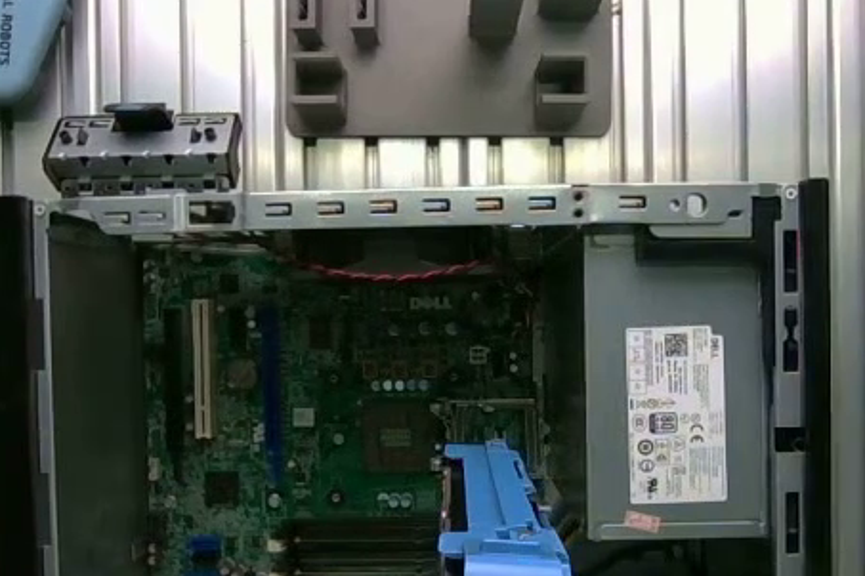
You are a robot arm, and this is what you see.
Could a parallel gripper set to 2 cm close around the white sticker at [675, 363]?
no
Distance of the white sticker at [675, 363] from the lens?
33 cm
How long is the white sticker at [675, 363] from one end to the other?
8 cm
